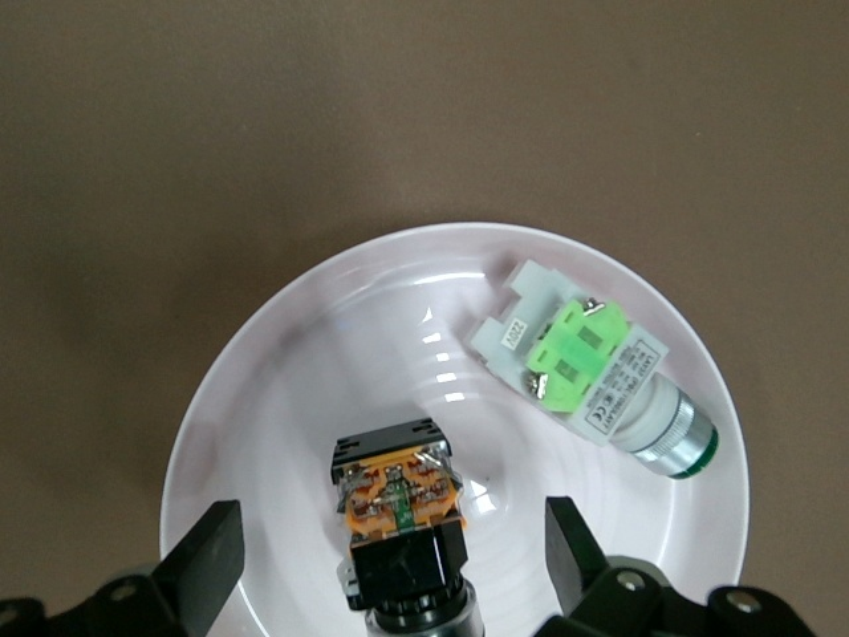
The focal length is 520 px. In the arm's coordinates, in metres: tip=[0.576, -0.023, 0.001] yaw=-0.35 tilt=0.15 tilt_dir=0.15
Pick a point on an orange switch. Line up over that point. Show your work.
Orange switch: at (399, 510)
Spot straight below the gripper: (394, 507)
Offset right in the picture: about 0.000 m
Offset up in the picture: about 0.008 m
Picture right, in the arm's axes = (cos(yaw), sin(yaw)) = (cos(-0.35), sin(-0.35)) = (0.939, -0.343)
Picture up, in the arm's axes = (-sin(yaw), cos(yaw)) = (0.343, 0.939)
Move = offset right * picture right + offset up * picture up = 0.000 * (0.939, -0.343) + 0.008 * (0.343, 0.939) = (0.003, 0.008) m
New position = tip + move = (0.576, -0.023) + (0.003, 0.008) = (0.579, -0.015) m
Distance to move = sqrt(0.003^2 + 0.008^2) = 0.009 m
Already lined up (within 0.02 m)? 0.009 < 0.02, so yes
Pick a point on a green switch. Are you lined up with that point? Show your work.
Green switch: at (597, 378)
Spot straight below the gripper: (394, 507)
Offset right in the picture: about 0.058 m
Offset up in the picture: about 0.043 m
Picture right, in the arm's axes = (cos(yaw), sin(yaw)) = (cos(-0.35), sin(-0.35)) = (0.939, -0.343)
Picture up, in the arm's axes = (-sin(yaw), cos(yaw)) = (0.343, 0.939)
Move = offset right * picture right + offset up * picture up = 0.058 * (0.939, -0.343) + 0.043 * (0.343, 0.939) = (0.069, 0.020) m
New position = tip + move = (0.576, -0.023) + (0.069, 0.020) = (0.645, -0.003) m
Distance to move = sqrt(0.069^2 + 0.020^2) = 0.072 m
Lined up (within 0.02 m)? 0.072 >= 0.02, so no
